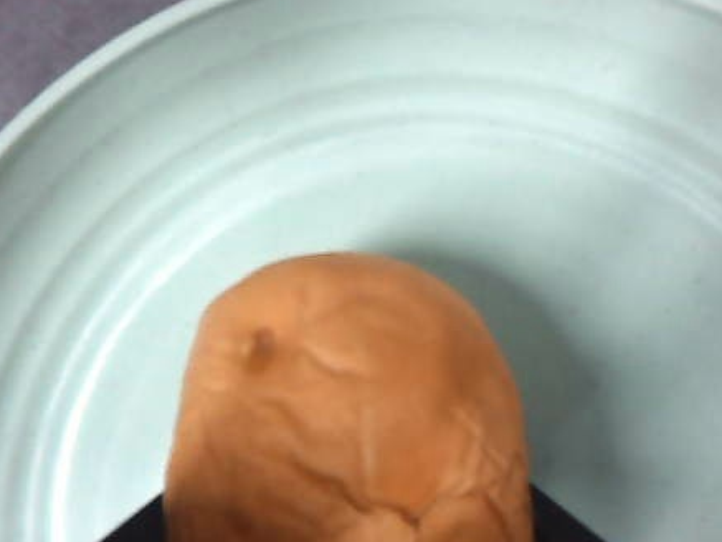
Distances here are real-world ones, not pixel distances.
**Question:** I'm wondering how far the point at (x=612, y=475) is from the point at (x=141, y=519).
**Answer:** 3.0 in

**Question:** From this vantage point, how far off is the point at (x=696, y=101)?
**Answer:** 4.7 in

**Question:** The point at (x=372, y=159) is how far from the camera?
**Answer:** 5.3 in

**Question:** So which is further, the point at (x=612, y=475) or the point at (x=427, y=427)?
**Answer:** The point at (x=612, y=475)

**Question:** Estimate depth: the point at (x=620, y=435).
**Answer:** 4.9 in

